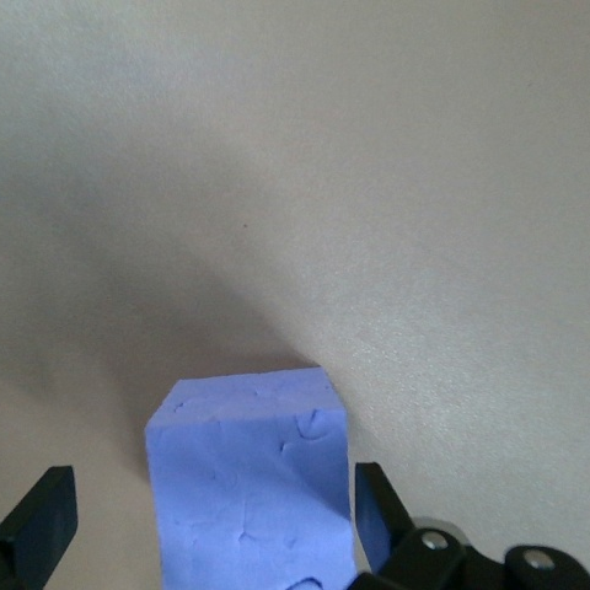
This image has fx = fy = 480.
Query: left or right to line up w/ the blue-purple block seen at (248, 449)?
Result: right
